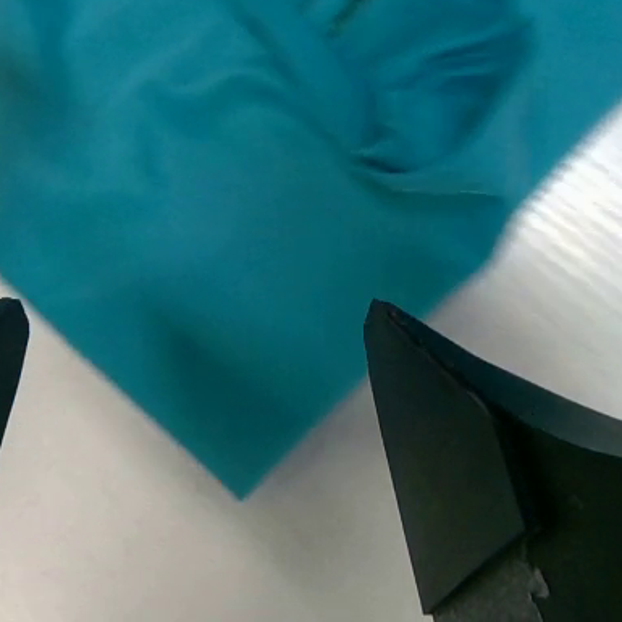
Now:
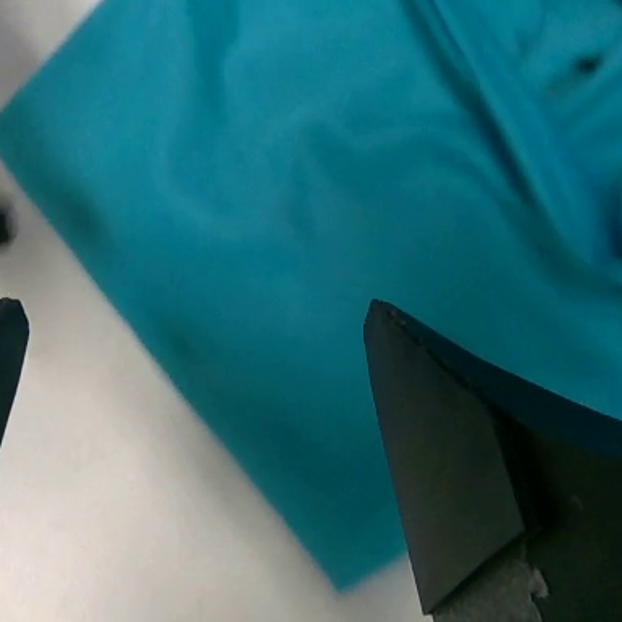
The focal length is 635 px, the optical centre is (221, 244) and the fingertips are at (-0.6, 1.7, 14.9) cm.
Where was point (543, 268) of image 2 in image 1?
[353, 173]
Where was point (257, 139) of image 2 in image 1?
[102, 105]
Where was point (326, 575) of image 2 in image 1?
[226, 488]
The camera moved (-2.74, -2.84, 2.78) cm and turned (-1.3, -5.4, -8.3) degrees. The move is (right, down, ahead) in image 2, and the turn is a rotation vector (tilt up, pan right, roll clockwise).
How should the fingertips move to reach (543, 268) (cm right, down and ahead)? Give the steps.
In image 1: (353, 173)
Lens distortion: small
Corrected for the turn = (353, 173) rotated by (1.3, 5.4, 8.3) degrees = (427, 181)
Disparity in x = 427 - 543 = -116 px
Pixels from centre = 427 - 221 = 206 px
Depth = (focal length * move right - pixels from centre * move ahead) / disparity = (635 * (-2.74) - 206 * 2.78) / (-116) = (-1739.9 - 572.68) / (-116) = -2312.58 / (-116) = 19.9 cm
Right of the camera = (x - centre x) * depth / focal length = (543 - 221) * 19.9 / 635 = 10.1 cm
Down from the camera = (y - centre y) * depth / focal length = (268 - 244) * 19.9 / 635 = 0.8 cm
From the fingertips = (right, down, depth) - fingertips = (10.1, 0.8, 19.9) - (-0.6, 1.7, 14.9) = (10.7, -0.9, 5.0) cm
Would the fingertips close on that exact spot? no
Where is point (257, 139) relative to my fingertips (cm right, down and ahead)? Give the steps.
In image 1: (102, 105)
Lens distortion: small
Corrected for the turn = (102, 105) rotated by (1.3, 5.4, 8.3) degrees = (184, 80)
Disparity in x = 184 - 257 = -73 px
Pixels from centre = 184 - 221 = -37 px
Depth = (focal length * move right - pixels from centre * move ahead) / disparity = (635 * (-2.74) - (-37) * 2.78) / (-73) = (-1739.9 - (-102.86)) / (-73) = -1637.04 / (-73) = 22.4 cm
Right of the camera = (x - centre x) * depth / focal length = (257 - 221) * 22.4 / 635 = 1.3 cm
Down from the camera = (y - centre y) * depth / focal length = (139 - 244) * 22.4 / 635 = -3.7 cm
From the fingertips = (right, down, depth) - fingertips = (1.3, -3.7, 22.4) - (-0.6, 1.7, 14.9) = (1.9, -5.4, 7.5) cm
Would the fingertips close on that exact spot? no
